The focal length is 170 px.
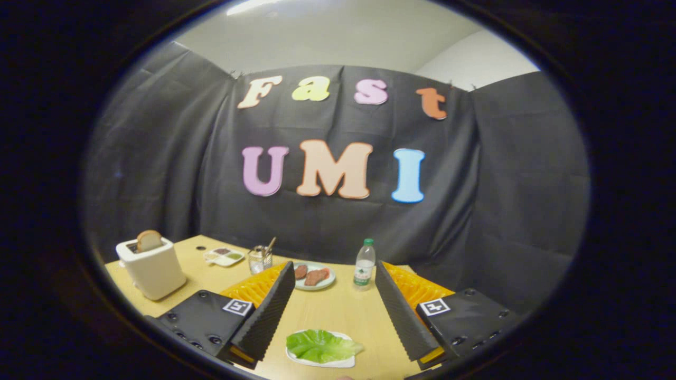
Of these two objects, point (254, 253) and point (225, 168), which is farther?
point (225, 168)

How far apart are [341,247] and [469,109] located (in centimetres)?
122.1

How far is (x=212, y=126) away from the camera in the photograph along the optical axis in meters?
0.805

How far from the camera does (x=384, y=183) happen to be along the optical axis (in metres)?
0.821

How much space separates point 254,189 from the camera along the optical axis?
2.811 ft

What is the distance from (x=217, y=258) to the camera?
53.3 cm

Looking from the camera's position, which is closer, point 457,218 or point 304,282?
point 304,282

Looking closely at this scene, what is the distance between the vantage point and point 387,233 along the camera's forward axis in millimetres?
832

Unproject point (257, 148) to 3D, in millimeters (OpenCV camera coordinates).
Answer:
(-454, -300, 830)

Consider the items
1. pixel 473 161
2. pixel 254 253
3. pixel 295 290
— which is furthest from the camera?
pixel 473 161

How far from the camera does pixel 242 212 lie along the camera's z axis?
867 mm

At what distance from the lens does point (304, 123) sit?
2.644ft

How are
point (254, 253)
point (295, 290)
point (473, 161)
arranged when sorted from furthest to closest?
point (473, 161), point (254, 253), point (295, 290)

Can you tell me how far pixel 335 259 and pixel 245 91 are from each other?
132.5cm

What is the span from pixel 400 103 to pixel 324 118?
1.379ft

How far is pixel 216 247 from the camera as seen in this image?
25.50 inches

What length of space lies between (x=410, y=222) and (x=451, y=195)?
0.279 m

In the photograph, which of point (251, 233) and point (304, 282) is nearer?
point (304, 282)

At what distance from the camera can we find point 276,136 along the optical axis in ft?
2.690

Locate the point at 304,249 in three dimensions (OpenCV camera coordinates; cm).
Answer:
(-19.7, 32.0, 86.7)

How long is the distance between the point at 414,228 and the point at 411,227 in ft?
0.050

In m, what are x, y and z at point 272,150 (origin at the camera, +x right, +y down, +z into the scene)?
(-0.364, -0.277, 0.828)

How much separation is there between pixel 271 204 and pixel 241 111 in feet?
2.287
